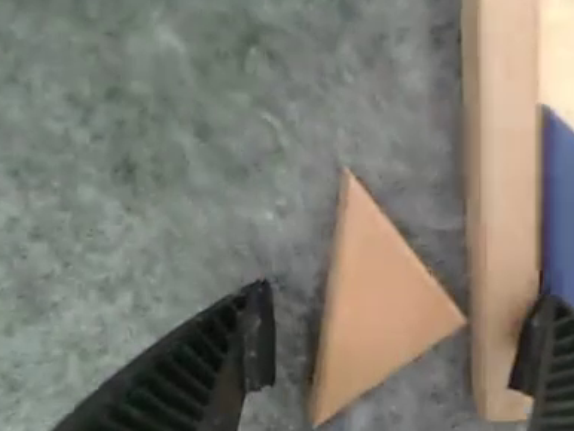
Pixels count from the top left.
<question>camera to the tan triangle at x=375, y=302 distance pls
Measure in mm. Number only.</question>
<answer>120</answer>
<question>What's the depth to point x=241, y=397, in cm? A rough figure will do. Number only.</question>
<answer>11</answer>
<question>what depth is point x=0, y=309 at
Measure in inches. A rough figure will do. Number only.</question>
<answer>5</answer>
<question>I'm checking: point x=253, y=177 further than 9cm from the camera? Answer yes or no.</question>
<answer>Yes</answer>
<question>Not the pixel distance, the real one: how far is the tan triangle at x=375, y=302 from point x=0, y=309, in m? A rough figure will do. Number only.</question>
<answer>0.07</answer>
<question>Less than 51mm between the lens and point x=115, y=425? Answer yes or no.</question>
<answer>No</answer>
